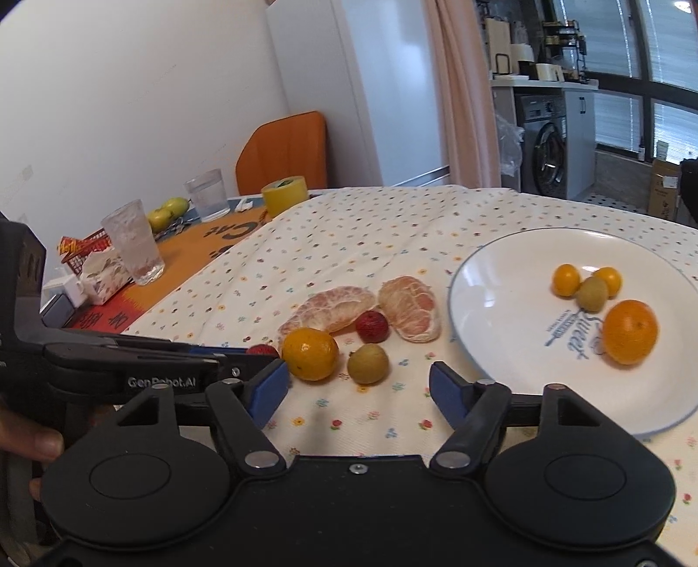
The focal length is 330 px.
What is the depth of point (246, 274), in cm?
35.3
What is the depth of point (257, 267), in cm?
36.7
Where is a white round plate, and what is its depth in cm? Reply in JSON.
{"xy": [507, 317], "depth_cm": 22.3}
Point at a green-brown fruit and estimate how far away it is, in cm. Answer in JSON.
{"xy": [592, 296], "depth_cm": 19.9}
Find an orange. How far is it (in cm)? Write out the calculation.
Location: (309, 351)
Edge pixels: (282, 347), (336, 361)
Span in the image = √((336 - 282)² + (361 - 347)²) = 56 px
Physical span ≈ 3.8 cm
Distance = focal length × physical span / span in the image = 330 × 3.8 / 56 = 22.4 cm
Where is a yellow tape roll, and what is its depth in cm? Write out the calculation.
Location: (289, 192)
Edge pixels: (265, 204), (305, 182)
Span in the image = √((305 - 265)² + (204 - 182)²) = 46 px
Physical span ≈ 8.0 cm
Distance = focal length × physical span / span in the image = 330 × 8.0 / 46 = 57.4 cm
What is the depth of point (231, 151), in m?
1.192
